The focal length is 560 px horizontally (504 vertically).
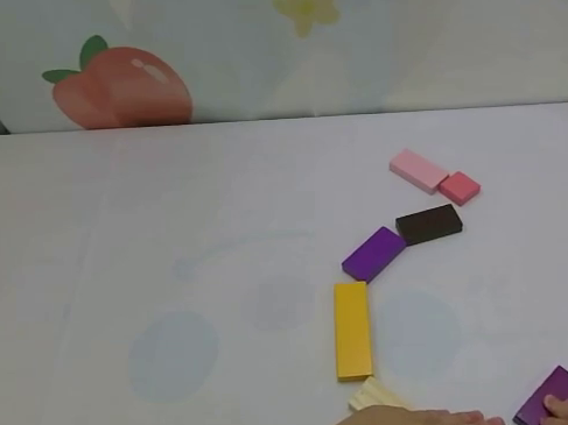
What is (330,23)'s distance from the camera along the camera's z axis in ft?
1.787

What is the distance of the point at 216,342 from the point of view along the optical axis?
1.725ft

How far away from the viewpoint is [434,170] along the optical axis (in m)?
0.581

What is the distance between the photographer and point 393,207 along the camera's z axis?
567 mm

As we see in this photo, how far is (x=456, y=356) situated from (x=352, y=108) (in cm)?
33.7

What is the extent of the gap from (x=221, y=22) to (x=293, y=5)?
0.082 meters

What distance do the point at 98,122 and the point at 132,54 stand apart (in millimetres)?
119

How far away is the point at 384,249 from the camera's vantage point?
0.539 meters

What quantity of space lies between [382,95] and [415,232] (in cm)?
19.7

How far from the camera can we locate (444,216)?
1.805 feet

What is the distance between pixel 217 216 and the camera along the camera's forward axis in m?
0.611

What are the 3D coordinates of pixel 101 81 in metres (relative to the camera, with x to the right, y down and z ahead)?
(-0.208, -0.169, 0.667)

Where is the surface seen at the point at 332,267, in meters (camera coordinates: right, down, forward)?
(0.048, 0.057, 0.542)

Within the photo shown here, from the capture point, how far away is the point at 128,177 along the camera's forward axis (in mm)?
676

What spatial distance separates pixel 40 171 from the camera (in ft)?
2.311

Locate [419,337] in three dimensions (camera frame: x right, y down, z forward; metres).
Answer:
(0.116, 0.116, 0.484)

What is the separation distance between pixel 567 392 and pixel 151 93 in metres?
0.548
